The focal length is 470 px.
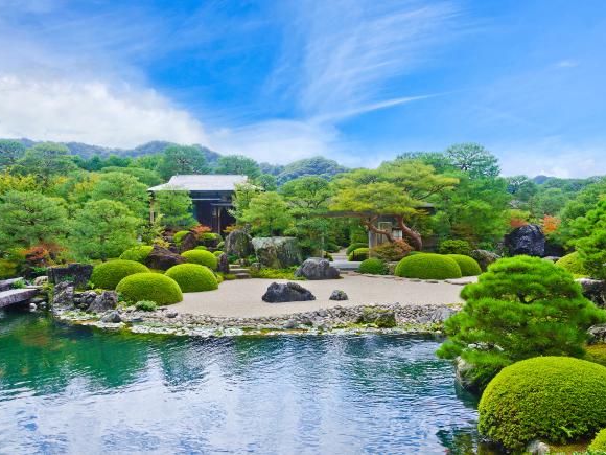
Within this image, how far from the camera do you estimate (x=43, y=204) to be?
63.2ft

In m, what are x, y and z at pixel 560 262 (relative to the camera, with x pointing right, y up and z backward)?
(8.58, -1.15, -15.89)

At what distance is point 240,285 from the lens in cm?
1962

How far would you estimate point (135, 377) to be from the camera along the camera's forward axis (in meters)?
8.70

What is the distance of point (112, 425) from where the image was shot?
21.8 feet

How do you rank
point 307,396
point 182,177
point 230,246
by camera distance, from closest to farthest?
point 307,396 < point 230,246 < point 182,177

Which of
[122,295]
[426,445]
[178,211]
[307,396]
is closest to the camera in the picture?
[426,445]

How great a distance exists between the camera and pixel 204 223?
34.4m

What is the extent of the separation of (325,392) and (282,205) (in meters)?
17.1

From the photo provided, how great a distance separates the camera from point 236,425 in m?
6.56

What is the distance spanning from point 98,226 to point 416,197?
16743 millimetres

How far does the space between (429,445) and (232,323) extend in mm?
7374

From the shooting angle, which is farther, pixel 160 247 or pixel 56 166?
pixel 56 166

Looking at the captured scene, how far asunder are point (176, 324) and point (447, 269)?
13.0 m

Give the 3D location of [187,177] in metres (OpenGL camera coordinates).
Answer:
(-9.47, 4.11, -38.51)

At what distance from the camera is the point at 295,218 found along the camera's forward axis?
25137 mm

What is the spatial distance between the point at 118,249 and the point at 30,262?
157 inches

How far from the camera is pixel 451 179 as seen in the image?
25.0m

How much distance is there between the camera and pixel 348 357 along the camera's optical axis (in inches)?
382

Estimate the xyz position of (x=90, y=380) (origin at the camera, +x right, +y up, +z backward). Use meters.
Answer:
(-3.92, -2.81, -8.63)

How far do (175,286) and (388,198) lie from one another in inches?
475

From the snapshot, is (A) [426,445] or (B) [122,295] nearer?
(A) [426,445]

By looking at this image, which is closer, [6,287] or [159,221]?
[6,287]
